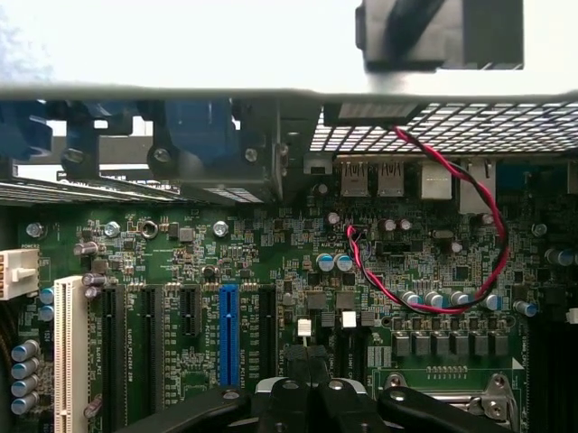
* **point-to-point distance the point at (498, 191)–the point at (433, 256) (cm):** 5.1
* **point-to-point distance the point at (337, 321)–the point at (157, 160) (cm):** 13.8
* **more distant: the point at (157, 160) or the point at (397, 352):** point at (397, 352)
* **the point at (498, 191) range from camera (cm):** 19.2
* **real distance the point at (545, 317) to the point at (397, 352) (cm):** 8.0
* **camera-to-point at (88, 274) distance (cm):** 18.1
